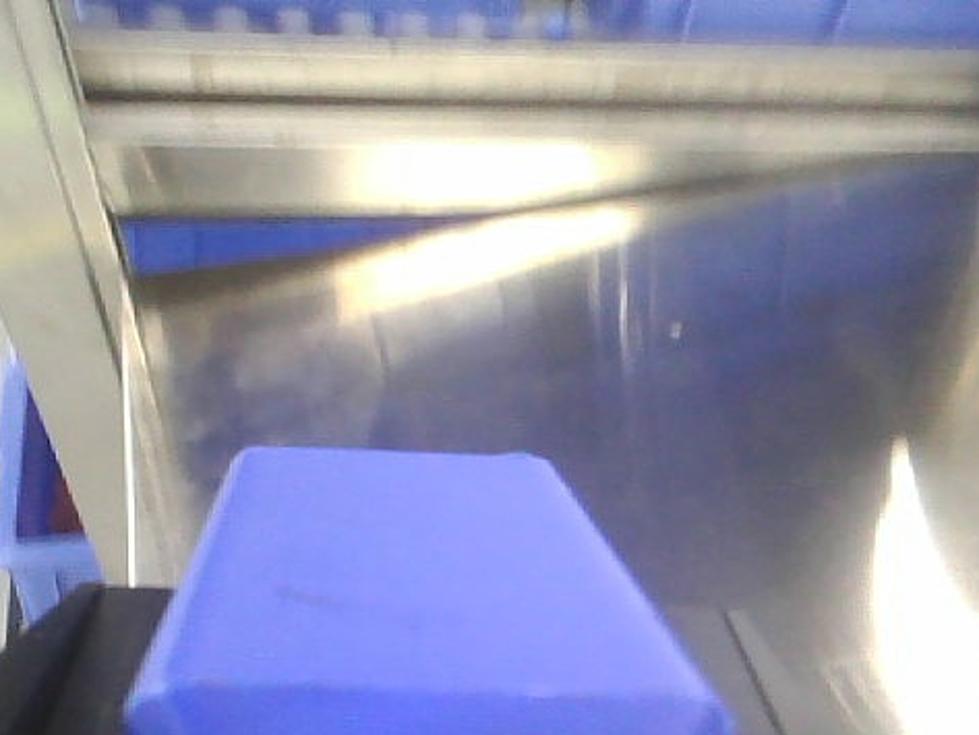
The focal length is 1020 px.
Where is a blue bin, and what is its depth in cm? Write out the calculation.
Pixel: (417, 715)
Edge pixels: (127, 721), (729, 721)
Apparent span = 729 - 127 = 602 px
True span ≈ 4.1 cm
Distance from the camera = focal length * true span / apparent span = 1020 * 4.1 / 602 = 6.9 cm
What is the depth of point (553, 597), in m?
0.088
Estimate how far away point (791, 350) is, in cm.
46.4
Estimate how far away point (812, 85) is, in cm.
58.6
